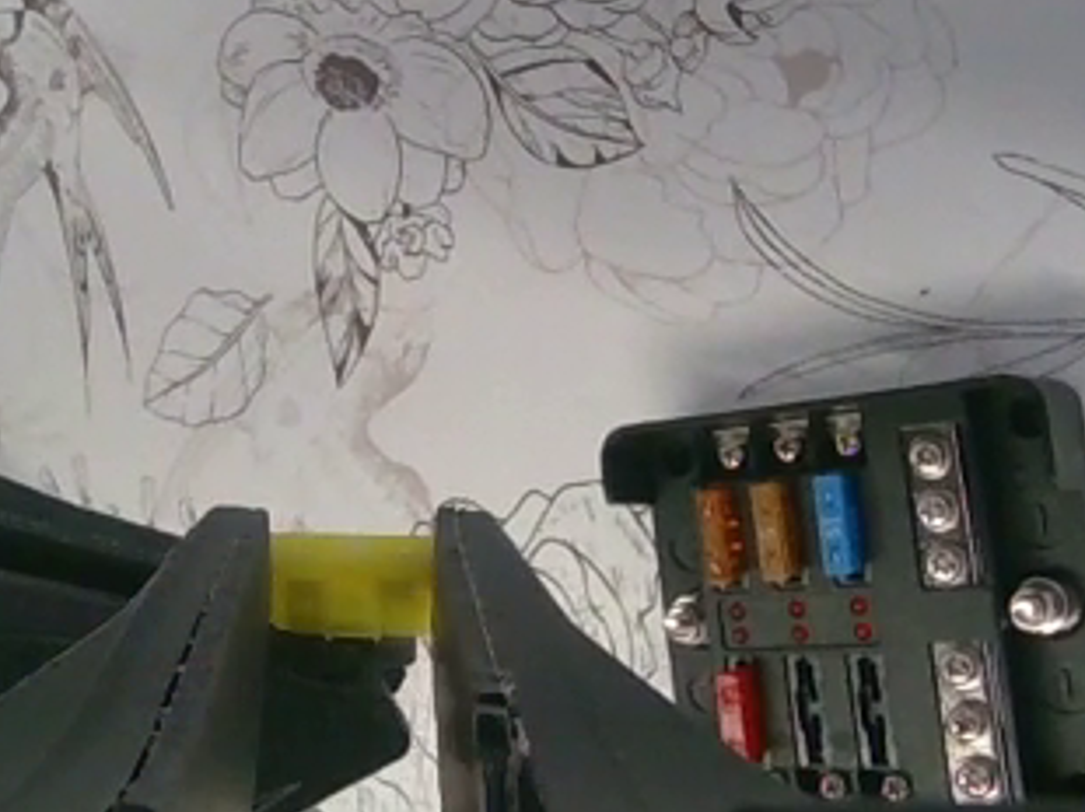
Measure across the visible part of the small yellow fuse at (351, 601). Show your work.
Physical size ~ 1.1 cm
Endpoints: (351, 537), (351, 638)
Size in the image = 638 - 537 = 101 px
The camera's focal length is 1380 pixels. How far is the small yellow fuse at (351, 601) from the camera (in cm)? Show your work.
Depth = focal length * physical size / size in the image = 1380 * 1.1 / 101 = 15.0 cm
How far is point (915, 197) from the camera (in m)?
0.283
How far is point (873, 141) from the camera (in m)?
0.288
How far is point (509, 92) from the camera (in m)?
0.345
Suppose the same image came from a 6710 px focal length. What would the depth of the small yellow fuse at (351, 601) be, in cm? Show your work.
Depth = focal length * physical size / size in the image = 6710 * 1.1 / 101 = 73.1 cm
